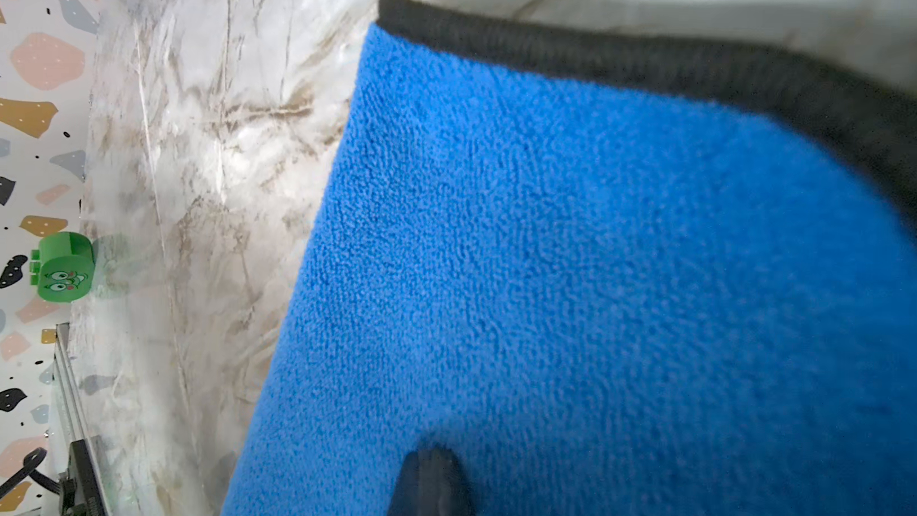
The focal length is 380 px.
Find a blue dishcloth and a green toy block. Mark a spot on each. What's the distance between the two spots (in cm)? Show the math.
Blue dishcloth: pixel (607, 293), depth ≈ 7.3 cm
Green toy block: pixel (62, 274), depth ≈ 36.4 cm
Gap in the image plane ≈ 39.0 cm
Depth gap = 36.4 - 7.3 = 29.1 cm
Straight-line distance = √(gap in the image plane² + depth gap²) = √(39.0² + 29.1²) = 48.7 cm
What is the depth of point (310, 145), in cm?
14.3
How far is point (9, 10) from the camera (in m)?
0.401
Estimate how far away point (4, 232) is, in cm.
45.1
